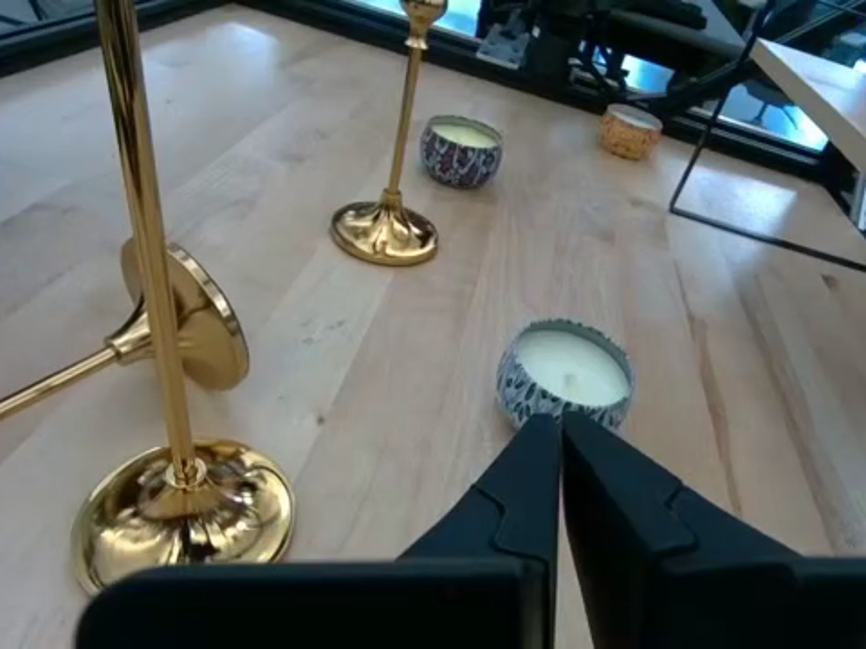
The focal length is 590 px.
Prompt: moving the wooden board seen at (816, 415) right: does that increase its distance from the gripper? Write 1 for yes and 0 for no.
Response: 1

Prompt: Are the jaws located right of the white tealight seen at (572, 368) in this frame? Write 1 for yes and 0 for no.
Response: 0

